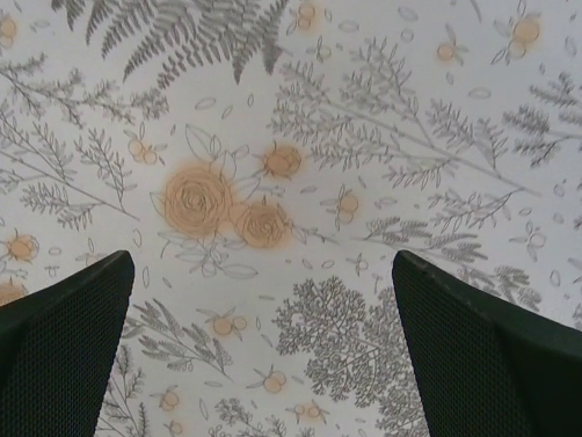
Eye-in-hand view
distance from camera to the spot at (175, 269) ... 27.4 centimetres
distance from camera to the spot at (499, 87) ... 24.9 centimetres
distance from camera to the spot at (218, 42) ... 25.2 centimetres
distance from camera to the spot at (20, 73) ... 26.0 centimetres
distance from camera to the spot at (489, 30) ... 24.4 centimetres
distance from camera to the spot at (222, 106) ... 25.7 centimetres
